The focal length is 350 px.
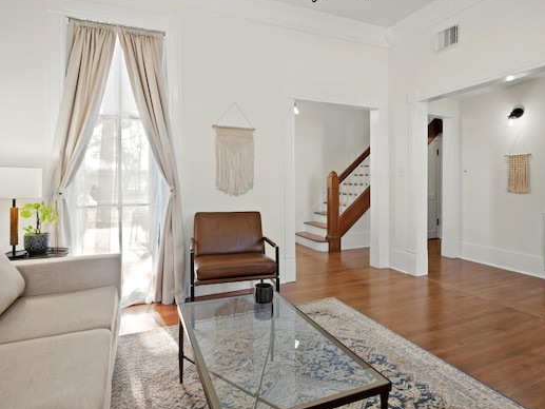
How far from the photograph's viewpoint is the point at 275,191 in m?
4.14

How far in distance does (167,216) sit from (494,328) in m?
3.12

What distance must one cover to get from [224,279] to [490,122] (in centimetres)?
442

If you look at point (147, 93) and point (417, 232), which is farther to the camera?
point (417, 232)

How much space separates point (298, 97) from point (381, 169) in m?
1.57

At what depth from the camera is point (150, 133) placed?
3480mm

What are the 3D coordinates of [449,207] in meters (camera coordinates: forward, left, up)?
(5.39, -2.81, -0.04)

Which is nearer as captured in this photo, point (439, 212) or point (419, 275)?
point (419, 275)

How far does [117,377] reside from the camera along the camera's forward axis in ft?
7.20

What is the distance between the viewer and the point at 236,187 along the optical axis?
3919 millimetres

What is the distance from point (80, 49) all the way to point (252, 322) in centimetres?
294

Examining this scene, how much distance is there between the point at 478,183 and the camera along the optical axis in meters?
5.13

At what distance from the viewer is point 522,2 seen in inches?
123

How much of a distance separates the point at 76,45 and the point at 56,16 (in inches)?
12.2

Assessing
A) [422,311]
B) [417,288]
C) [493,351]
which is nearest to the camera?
[493,351]

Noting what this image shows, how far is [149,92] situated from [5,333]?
2475 mm

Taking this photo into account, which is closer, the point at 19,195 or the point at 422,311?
the point at 19,195

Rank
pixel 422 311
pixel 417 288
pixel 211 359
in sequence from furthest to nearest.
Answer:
pixel 417 288 > pixel 422 311 > pixel 211 359

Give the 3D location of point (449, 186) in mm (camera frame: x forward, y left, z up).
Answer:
(5387, -2811, 293)

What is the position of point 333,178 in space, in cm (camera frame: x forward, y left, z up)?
(603, -108, 45)

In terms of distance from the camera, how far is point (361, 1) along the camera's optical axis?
3.94 meters

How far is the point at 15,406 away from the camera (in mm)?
1152

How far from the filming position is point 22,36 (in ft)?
10.3
